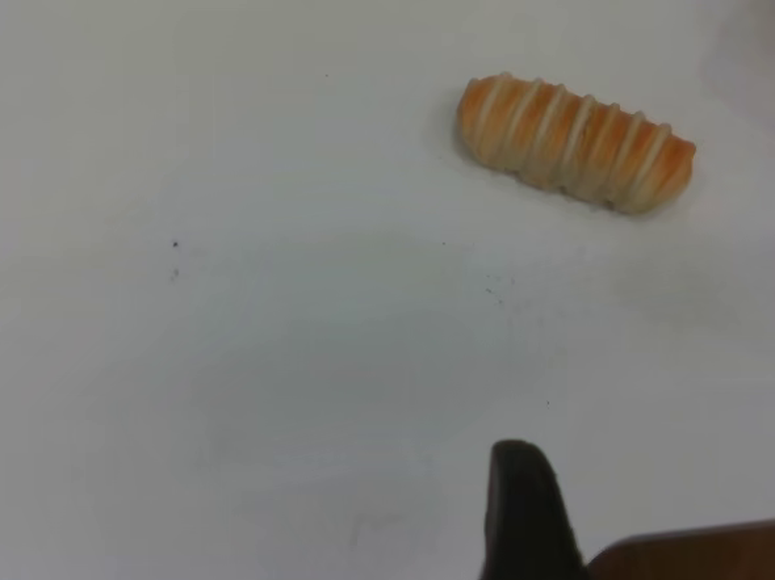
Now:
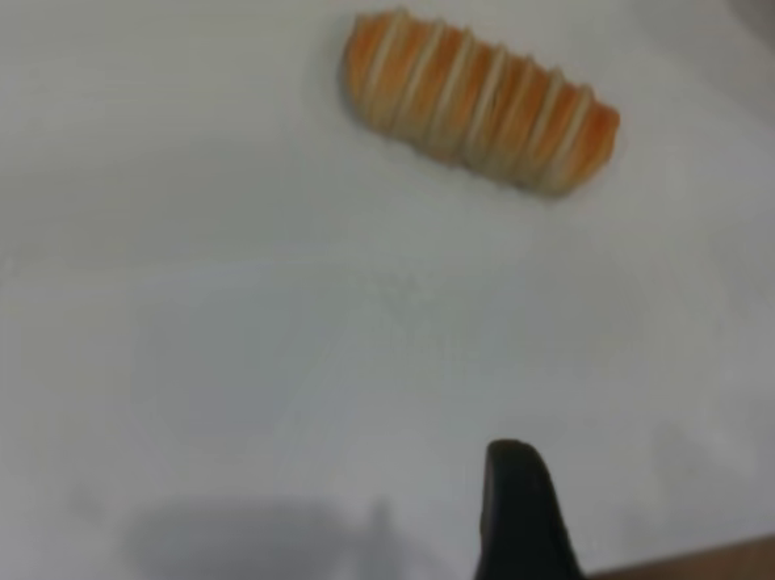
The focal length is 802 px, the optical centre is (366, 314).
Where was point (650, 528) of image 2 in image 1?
[751, 486]
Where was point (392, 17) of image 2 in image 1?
[497, 78]
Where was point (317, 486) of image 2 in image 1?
[438, 437]
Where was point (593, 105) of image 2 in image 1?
[670, 137]
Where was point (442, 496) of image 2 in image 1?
[550, 451]
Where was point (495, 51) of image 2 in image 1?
[584, 99]
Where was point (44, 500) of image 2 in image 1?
[214, 438]
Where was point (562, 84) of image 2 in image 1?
[642, 122]
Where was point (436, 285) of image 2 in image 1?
[540, 285]
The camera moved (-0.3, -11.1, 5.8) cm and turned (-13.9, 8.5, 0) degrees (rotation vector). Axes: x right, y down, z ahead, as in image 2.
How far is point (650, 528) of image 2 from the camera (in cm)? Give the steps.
Match in image 1: (751, 486)
Lens distortion: small
With the camera's turn undone = (751, 486) rotated by (13.9, -8.5, 0) degrees = (607, 285)
Parallax in y = 285 − 528 = -243 px
Pixels from centre = 285 − 314 = -29 px
Depth = (focal length × move down − pixels from centre × move ahead) / parallax = (802 × (-11.1) − (-29) × 5.8) / (-243) = (-8902.2 − (-168.2)) / (-243) = -8734 / (-243) = 35.9 cm
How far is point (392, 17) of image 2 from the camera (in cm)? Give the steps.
Match in image 1: (497, 78)
Lens distortion: small
With the camera's turn undone = (497, 78) rotated by (13.9, -8.5, 0) degrees = (384, -150)
Parallax in y = -150 − 17 = -167 px
Pixels from centre = -150 − 314 = -464 px
Depth = (focal length × move down − pixels from centre × move ahead) / parallax = (802 × (-11.1) − (-464) × 5.8) / (-167) = (-8902.2 − (-2691.2)) / (-167) = -6211 / (-167) = 37.2 cm
